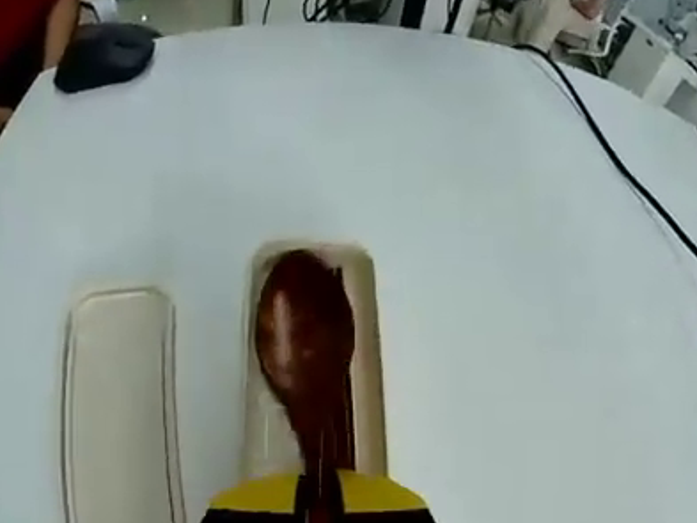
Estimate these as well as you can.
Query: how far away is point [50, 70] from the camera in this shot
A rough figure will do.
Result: Approximately 27 cm.
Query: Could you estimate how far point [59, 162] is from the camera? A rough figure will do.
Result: Around 20 cm.
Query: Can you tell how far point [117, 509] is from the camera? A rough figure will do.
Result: About 10 cm from the camera.
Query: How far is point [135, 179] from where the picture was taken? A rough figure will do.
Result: The depth is 19 cm.
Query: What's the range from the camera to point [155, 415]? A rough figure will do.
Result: Estimated at 13 cm.
